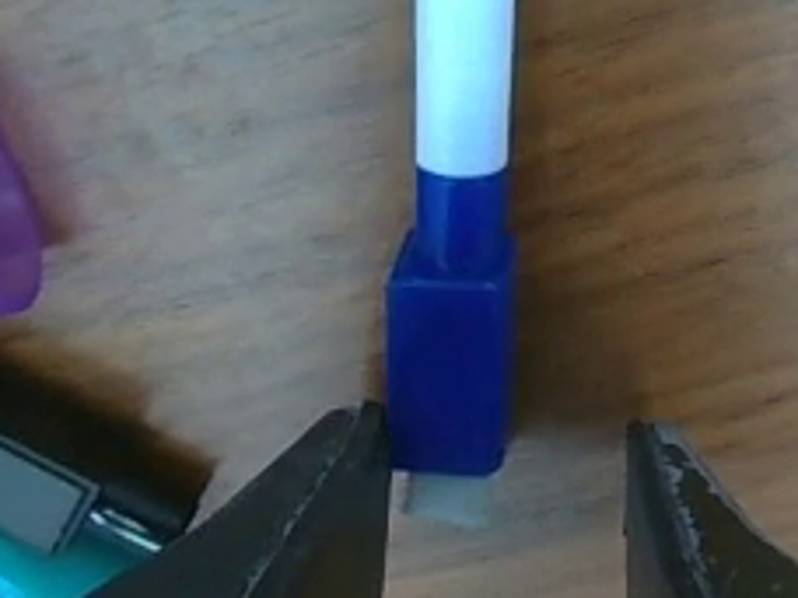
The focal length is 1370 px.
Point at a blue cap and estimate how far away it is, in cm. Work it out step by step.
Pixel: (453, 292)
Edges: (390, 323), (516, 323)
Size in the image = 516 - 390 = 126 px
True size ~ 1.2 cm
Distance from the camera = focal length * true size / size in the image = 1370 * 1.2 / 126 = 13.0 cm
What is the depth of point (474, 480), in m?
0.14
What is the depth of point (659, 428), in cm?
14.2
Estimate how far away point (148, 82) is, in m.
0.14
